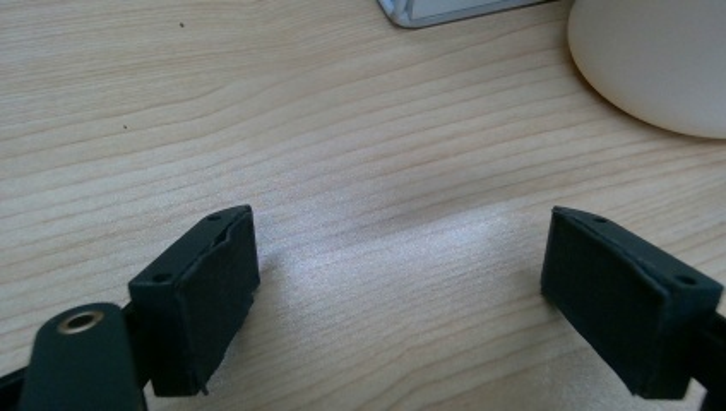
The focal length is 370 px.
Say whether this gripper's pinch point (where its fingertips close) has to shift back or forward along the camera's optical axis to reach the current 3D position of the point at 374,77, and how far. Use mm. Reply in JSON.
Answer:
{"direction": "forward", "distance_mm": 26}

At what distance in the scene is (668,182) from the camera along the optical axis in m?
0.12

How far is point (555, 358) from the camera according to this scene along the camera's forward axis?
0.304ft

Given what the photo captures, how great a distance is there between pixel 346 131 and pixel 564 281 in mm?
80

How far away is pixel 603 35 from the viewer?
0.12 m

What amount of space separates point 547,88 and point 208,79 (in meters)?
0.13

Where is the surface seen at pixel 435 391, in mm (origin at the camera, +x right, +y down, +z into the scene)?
(17, 45, 89)

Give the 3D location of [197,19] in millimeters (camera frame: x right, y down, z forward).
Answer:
(-70, -79, 156)

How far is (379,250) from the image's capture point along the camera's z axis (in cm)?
10.6

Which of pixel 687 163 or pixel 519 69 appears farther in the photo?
pixel 519 69

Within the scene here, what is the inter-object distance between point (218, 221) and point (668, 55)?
0.13m

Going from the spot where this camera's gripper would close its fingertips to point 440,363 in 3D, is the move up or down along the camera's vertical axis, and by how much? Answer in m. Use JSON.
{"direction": "down", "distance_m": 0.032}

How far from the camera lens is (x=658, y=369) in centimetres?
5.9

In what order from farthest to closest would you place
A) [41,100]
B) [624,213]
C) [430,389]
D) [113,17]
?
[113,17] → [41,100] → [624,213] → [430,389]

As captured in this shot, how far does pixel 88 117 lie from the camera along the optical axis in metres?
0.13

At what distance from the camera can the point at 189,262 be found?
65 mm

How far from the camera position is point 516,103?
134 millimetres

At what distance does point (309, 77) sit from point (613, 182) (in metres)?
0.11

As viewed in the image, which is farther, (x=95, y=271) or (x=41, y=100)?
(x=41, y=100)

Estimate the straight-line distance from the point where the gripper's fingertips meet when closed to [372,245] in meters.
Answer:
0.01

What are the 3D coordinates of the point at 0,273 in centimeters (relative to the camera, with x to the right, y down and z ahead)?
(-10.1, 1.9, 10.3)

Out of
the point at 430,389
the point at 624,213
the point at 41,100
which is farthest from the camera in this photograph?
the point at 41,100

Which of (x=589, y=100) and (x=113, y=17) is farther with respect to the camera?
(x=113, y=17)

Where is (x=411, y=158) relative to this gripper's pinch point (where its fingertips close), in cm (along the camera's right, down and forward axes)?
(0.6, -2.3, 0.8)

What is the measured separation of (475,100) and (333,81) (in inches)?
2.07

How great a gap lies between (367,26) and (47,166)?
126 mm

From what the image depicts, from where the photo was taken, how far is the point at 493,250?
0.11m
